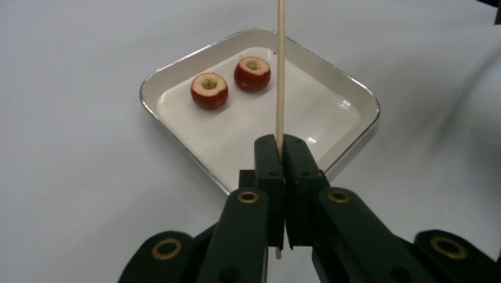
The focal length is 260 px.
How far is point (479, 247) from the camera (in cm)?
16.4
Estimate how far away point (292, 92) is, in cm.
22.9
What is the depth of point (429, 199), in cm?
18.1
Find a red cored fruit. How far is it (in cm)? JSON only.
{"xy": [209, 86], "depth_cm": 21.1}
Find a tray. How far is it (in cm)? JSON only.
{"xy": [331, 114], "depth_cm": 21.8}
